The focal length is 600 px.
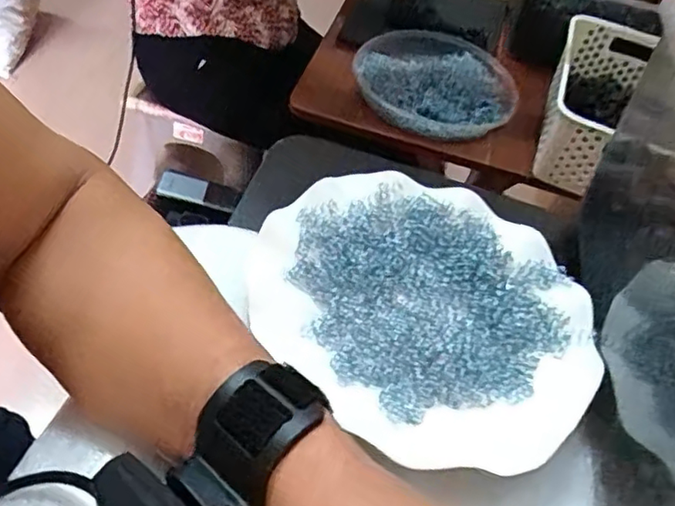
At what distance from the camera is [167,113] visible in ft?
3.769

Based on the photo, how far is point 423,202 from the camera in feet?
1.254

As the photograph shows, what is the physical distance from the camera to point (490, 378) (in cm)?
31.3

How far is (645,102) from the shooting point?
1.188 feet

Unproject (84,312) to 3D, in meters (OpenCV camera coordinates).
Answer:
(-0.112, 0.026, 0.261)

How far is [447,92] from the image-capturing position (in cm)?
86.7

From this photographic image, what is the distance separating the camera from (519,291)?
35.1 centimetres

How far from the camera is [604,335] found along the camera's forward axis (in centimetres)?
34.0

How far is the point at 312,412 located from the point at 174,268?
100mm

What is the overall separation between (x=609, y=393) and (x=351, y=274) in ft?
0.461

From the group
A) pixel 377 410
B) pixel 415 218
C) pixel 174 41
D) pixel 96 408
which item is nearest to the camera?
pixel 96 408

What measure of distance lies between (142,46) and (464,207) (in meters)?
0.896

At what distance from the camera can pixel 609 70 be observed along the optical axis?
3.278ft

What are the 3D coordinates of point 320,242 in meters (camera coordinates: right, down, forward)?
(-0.010, -0.006, 0.348)

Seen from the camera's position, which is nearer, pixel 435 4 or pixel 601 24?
pixel 601 24

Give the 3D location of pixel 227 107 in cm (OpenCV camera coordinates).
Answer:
(-20.2, -26.7, 108.9)

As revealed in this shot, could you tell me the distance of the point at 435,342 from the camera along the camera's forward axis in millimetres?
321

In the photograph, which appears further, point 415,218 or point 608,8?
point 608,8

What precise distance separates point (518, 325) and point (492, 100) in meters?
0.614

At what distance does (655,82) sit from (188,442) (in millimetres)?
311

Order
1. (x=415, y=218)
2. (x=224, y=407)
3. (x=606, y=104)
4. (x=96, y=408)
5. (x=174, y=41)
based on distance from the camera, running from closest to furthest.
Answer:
(x=224, y=407) → (x=96, y=408) → (x=415, y=218) → (x=606, y=104) → (x=174, y=41)

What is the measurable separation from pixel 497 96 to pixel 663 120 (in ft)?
1.832

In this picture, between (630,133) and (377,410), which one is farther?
(630,133)
